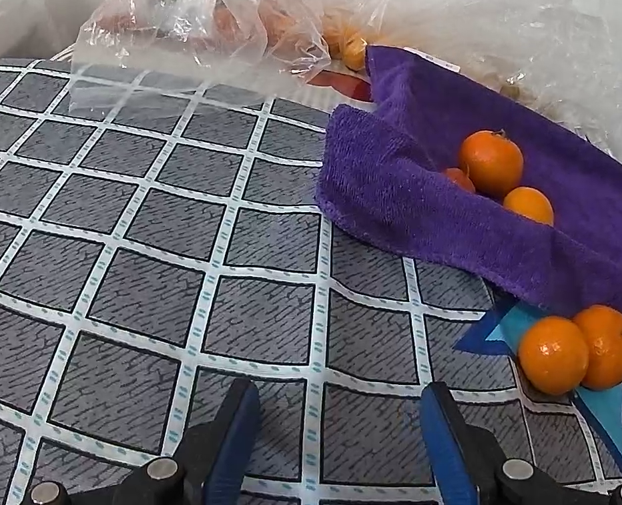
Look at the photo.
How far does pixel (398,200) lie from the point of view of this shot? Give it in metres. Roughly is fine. 0.17 m
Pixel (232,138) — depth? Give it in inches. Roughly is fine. 8 in
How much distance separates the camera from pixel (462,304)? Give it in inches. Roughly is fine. 7 in
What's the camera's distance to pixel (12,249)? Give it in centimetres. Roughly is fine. 13 cm
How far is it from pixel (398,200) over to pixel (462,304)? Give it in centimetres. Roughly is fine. 5 cm
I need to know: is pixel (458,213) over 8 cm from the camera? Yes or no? yes
